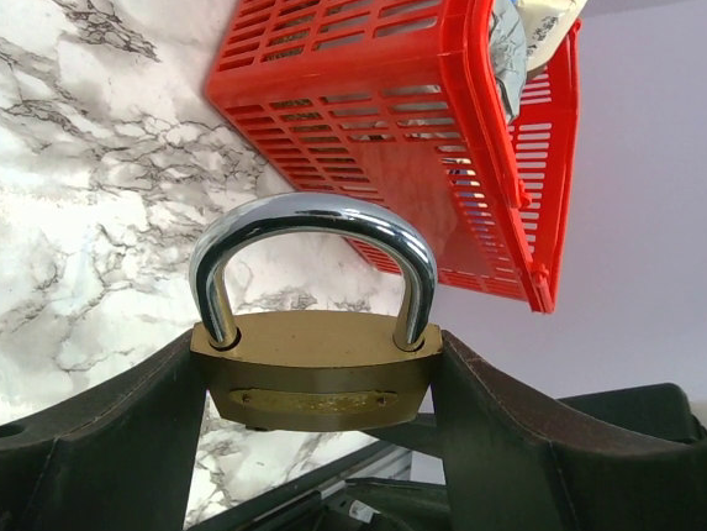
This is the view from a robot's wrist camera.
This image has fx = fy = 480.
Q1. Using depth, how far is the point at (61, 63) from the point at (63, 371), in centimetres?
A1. about 19.5cm

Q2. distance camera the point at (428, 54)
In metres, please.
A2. about 0.263m

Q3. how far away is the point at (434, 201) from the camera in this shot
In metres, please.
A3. about 0.425m

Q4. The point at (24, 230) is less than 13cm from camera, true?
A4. no

